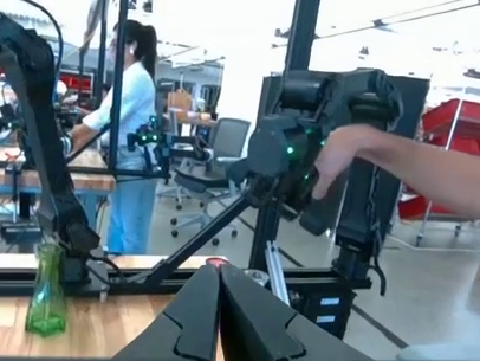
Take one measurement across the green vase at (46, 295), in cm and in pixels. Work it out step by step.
True size ≈ 13.9 cm
Edges: (46, 244), (46, 336)
Size in pixels = 336 - 244 = 92 px
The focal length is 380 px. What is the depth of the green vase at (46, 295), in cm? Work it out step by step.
Distance from the camera = focal length · true size / size in pixels = 380 · 13.9 / 92 = 57.4 cm
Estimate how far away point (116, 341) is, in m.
0.567
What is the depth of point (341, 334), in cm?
85.5
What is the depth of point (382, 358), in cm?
217.2
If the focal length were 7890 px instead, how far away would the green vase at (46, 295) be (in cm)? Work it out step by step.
Distance from the camera = focal length · true size / size in pixels = 7890 · 13.9 / 92 = 1192.1 cm
